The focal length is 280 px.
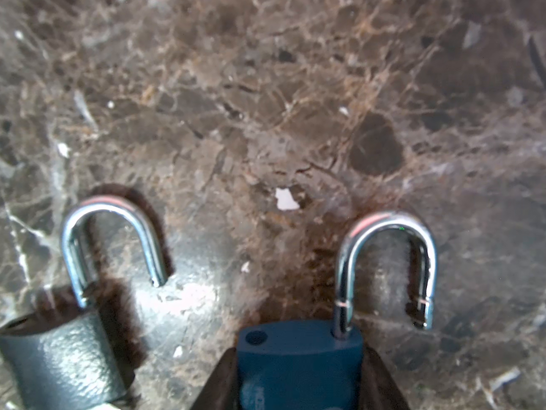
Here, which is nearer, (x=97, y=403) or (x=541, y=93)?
(x=541, y=93)

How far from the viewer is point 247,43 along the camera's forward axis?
0.256ft

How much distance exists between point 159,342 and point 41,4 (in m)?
0.098

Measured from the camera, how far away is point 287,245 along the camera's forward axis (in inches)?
3.51

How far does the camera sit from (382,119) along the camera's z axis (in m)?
0.079

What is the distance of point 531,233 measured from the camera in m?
0.082

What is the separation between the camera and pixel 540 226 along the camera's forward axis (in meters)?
0.081

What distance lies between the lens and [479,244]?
8.4 centimetres

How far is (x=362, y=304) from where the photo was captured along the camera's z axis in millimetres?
91

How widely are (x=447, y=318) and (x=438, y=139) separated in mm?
55

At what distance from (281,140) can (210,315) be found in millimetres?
58

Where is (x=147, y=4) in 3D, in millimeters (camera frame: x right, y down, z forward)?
(-33, -50, 78)

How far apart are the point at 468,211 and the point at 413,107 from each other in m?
0.034

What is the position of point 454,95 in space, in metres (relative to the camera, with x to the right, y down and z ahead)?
(0.051, -0.029, 0.076)

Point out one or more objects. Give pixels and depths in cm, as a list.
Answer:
- dark blue padlock [298,382]: 7.8 cm

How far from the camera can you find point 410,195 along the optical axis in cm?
8.3
